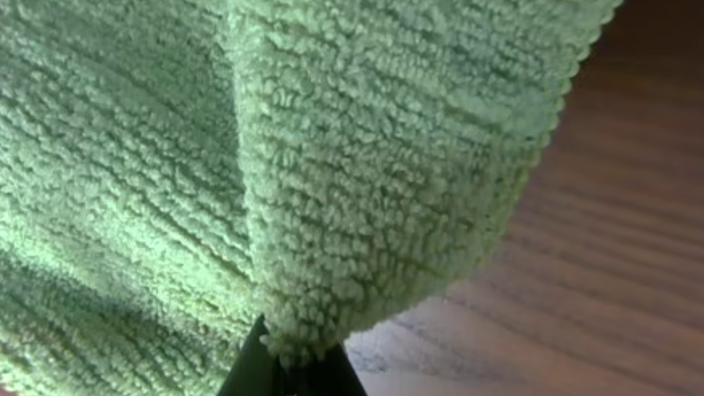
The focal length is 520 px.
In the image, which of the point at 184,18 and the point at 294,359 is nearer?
the point at 294,359

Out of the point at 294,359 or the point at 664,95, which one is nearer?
the point at 294,359

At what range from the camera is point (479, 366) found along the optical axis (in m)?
0.168

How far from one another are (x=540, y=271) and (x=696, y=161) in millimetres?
45

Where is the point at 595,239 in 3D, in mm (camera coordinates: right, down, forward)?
(62, 10, 145)

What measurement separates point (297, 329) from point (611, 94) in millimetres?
95

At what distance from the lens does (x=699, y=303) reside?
0.145 m

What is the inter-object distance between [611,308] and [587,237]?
0.071 feet

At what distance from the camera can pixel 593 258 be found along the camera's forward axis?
0.147 metres

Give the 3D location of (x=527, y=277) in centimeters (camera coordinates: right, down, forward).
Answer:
(4.8, 2.2, 15.4)

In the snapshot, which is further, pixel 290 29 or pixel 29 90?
pixel 29 90

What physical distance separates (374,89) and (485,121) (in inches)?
0.91

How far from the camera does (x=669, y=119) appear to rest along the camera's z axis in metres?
0.130

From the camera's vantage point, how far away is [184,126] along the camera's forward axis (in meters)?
0.134

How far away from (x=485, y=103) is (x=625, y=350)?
8.9 cm

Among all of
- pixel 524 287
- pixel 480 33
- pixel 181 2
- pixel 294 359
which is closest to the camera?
pixel 294 359

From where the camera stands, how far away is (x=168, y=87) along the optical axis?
13.5 centimetres

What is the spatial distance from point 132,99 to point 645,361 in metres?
0.156

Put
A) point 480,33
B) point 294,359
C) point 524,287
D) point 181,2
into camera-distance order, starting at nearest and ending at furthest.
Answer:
point 294,359, point 480,33, point 181,2, point 524,287

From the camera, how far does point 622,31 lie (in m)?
0.125

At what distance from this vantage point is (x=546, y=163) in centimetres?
14.0

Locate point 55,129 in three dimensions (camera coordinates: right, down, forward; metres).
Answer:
(-0.085, -0.019, 0.138)

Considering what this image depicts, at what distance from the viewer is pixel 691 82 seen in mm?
126
